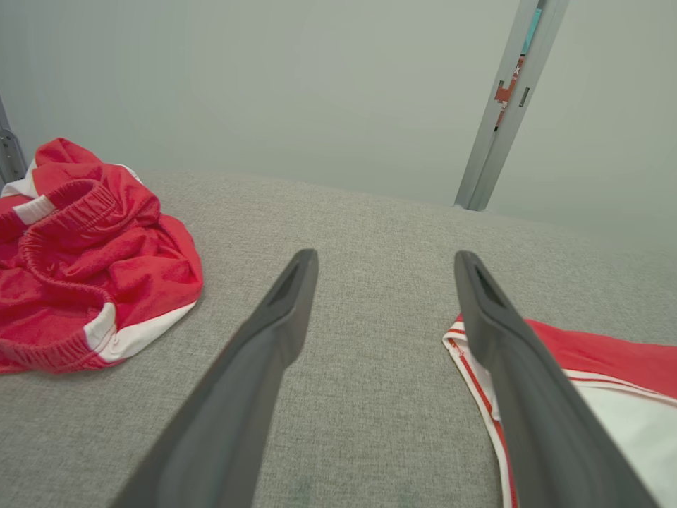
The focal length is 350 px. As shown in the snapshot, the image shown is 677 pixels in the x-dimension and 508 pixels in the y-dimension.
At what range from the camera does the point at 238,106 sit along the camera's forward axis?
68.9cm

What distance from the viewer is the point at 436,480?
17.2cm

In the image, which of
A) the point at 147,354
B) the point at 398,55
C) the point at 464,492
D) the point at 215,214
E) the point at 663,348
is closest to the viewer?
the point at 464,492

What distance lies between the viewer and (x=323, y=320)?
24.6cm

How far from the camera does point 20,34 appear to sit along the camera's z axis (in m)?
0.661

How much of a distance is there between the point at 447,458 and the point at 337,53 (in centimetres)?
64.4

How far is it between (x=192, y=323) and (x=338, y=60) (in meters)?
0.562

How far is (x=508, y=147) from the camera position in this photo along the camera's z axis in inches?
26.13

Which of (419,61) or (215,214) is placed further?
(419,61)

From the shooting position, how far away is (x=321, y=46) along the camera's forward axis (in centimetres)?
61.0

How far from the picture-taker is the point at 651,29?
515 mm

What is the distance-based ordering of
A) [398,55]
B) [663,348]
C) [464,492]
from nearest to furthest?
1. [464,492]
2. [663,348]
3. [398,55]

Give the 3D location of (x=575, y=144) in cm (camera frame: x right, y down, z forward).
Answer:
(48.0, -22.2, 64.1)

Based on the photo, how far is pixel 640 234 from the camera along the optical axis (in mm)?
727

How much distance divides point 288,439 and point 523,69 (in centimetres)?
69.2

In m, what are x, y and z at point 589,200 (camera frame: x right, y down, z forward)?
(0.558, -0.118, 0.701)

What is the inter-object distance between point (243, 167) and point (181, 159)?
0.135 m

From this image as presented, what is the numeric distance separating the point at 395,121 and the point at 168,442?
0.687 meters

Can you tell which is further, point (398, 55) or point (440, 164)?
point (440, 164)

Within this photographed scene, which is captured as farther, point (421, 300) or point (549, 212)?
point (549, 212)

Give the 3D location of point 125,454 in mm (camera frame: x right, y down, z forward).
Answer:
(-101, 95, 173)

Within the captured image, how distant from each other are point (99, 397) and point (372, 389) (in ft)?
0.483

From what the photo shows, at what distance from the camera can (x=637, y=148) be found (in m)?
0.626
